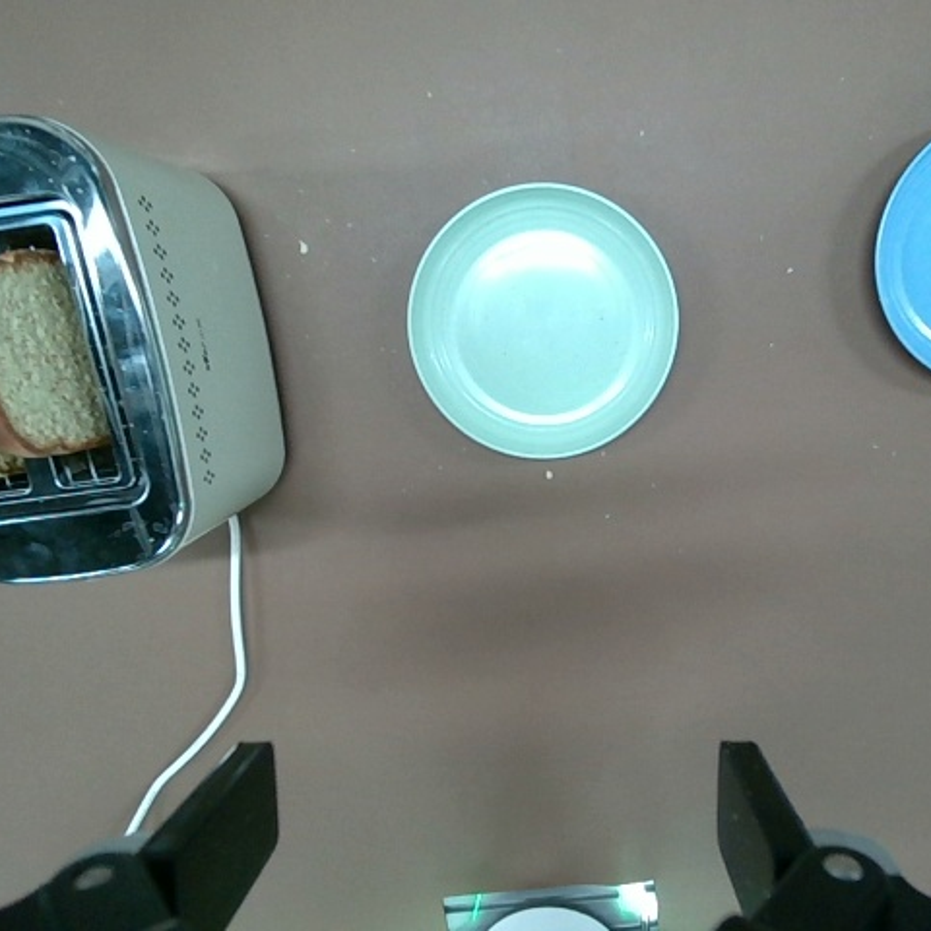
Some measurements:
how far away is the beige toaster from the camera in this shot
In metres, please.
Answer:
0.473 meters.
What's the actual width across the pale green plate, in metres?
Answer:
0.198 meters.
